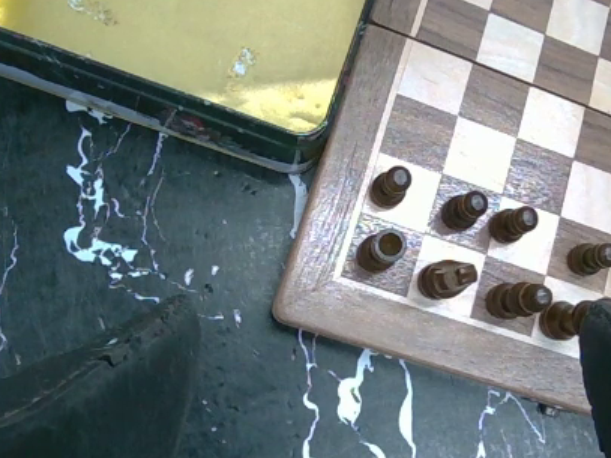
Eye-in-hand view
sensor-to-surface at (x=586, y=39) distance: 12.3 in
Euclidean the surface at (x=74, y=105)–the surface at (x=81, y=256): 2.7 in
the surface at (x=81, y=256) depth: 11.8 in
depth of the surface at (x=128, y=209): 12.0 in
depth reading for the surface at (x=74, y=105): 12.3 in
